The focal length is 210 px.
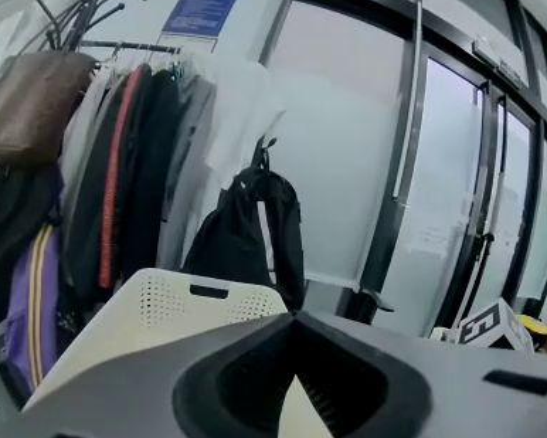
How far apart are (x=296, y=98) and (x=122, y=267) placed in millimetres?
1165

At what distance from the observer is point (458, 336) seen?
16.4 cm

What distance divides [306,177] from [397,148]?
1.911 ft

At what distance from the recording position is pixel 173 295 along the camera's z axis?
359mm

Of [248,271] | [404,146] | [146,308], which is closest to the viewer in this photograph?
[146,308]

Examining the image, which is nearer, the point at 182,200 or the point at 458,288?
the point at 182,200

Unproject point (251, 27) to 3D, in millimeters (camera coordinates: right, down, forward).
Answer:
(-112, -841, 748)

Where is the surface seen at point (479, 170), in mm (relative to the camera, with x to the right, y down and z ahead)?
(1513, -347, 1155)

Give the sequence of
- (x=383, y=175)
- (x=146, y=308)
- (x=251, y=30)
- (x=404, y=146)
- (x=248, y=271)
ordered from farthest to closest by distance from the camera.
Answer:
(x=383, y=175), (x=404, y=146), (x=251, y=30), (x=248, y=271), (x=146, y=308)

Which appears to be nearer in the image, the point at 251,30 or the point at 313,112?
the point at 251,30

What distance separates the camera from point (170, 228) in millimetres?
535

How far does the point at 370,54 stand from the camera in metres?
1.10

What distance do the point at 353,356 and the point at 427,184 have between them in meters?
1.48

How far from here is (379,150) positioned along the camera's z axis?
116.0cm

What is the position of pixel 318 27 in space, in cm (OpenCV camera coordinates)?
(27.0, -124.8, 108.2)

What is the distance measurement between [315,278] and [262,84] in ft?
3.45

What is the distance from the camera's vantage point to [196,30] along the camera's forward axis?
0.74m

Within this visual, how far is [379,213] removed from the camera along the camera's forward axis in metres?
1.17

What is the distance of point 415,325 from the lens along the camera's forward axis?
1.29m

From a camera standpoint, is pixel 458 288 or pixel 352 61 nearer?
pixel 352 61

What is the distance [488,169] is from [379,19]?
4.425 ft

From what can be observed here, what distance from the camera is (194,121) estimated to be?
55.5 cm

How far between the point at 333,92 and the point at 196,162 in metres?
1.00
